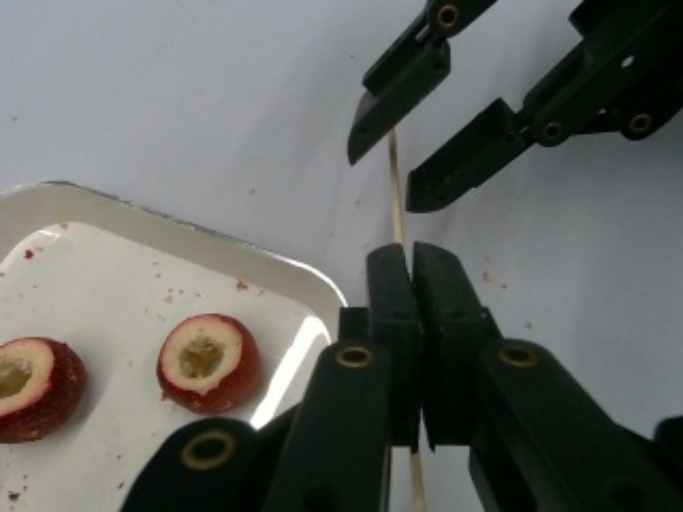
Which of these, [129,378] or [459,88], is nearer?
[129,378]

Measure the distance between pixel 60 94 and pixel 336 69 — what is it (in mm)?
133

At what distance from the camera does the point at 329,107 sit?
217 millimetres

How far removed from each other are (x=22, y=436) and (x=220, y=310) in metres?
0.068

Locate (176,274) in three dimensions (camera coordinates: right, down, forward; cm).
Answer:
(-6.2, 0.7, 17.6)

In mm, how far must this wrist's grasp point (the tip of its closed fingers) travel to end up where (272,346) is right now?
67

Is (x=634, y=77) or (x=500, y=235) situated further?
(x=500, y=235)

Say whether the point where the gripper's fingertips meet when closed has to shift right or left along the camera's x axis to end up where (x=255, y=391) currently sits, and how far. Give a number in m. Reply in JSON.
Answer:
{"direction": "left", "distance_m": 0.043}

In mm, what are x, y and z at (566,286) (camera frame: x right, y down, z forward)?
(85, 12, 171)

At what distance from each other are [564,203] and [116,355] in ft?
0.594

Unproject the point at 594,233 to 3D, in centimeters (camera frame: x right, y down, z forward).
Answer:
(10.1, -0.9, 18.1)

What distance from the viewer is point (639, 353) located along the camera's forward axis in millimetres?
159

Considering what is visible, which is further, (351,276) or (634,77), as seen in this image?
(351,276)

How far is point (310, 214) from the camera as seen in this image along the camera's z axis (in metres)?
0.190

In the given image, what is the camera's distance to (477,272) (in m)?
0.176

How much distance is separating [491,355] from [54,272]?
0.174m

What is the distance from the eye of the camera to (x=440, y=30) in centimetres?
11.8

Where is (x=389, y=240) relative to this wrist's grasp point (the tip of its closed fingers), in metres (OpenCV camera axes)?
(0.005, -0.014, 0.071)

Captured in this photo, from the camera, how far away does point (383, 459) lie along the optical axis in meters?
0.047

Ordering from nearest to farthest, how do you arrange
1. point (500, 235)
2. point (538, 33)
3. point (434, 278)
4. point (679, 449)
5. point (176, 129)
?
point (679, 449)
point (434, 278)
point (500, 235)
point (176, 129)
point (538, 33)

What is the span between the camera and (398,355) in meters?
0.070

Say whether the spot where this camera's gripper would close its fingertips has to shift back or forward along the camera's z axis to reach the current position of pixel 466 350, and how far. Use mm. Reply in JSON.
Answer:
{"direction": "back", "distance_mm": 46}

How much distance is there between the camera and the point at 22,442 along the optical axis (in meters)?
0.142

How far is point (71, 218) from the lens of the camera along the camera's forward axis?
18.7cm

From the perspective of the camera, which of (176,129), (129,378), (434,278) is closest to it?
(434,278)

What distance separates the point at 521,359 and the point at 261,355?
0.113m

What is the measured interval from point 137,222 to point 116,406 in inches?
2.57
